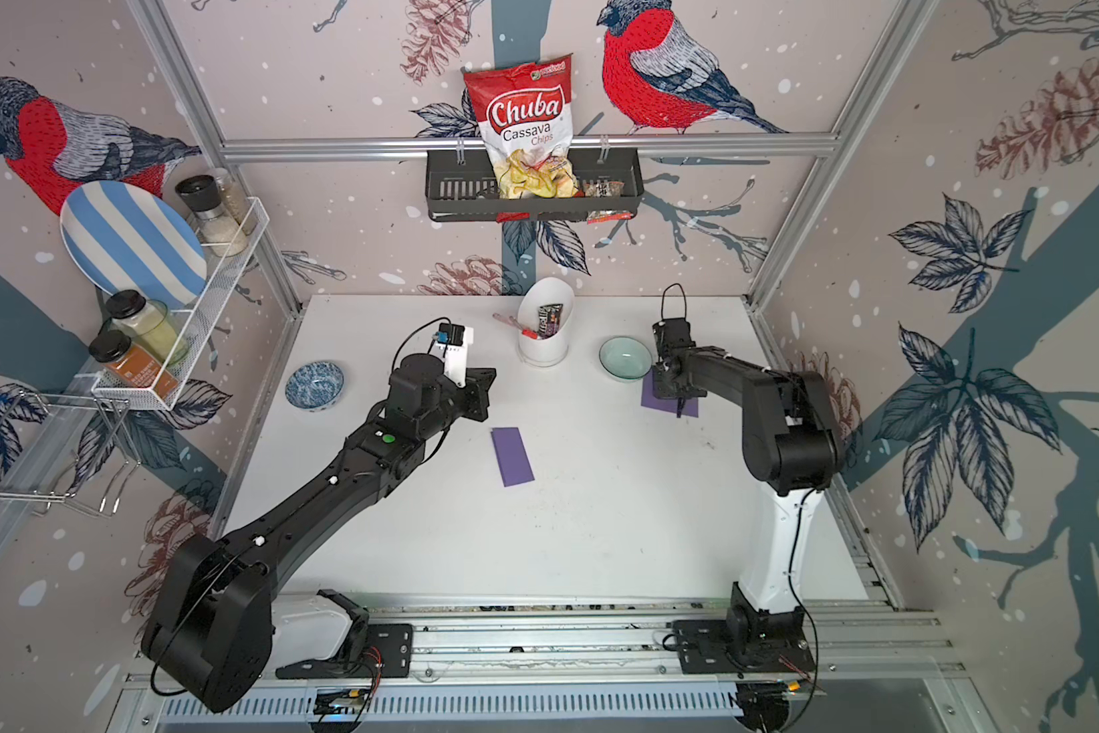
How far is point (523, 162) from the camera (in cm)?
86.4
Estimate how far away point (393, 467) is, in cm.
58.3
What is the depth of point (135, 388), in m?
0.635
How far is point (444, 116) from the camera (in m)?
0.941
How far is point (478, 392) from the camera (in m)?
0.706
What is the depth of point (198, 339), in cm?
74.4
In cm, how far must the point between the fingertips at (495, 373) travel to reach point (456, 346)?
12.7
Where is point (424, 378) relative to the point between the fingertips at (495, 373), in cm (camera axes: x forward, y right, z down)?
-20.1, -8.7, -0.8
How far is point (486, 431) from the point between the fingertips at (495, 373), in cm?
23.3
